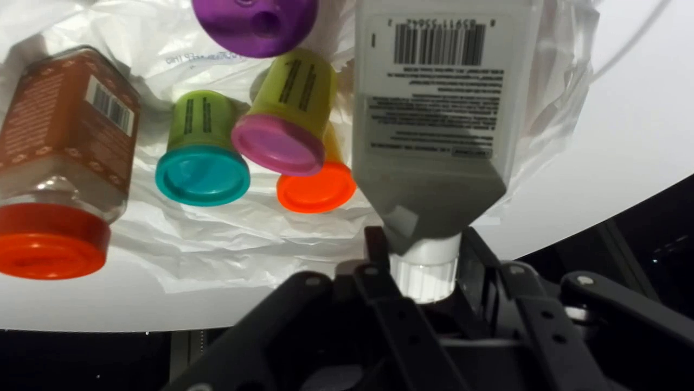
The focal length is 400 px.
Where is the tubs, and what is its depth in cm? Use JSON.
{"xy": [203, 176], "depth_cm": 22.5}
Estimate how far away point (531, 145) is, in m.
0.223
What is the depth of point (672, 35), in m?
0.278
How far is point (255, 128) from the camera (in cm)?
19.9
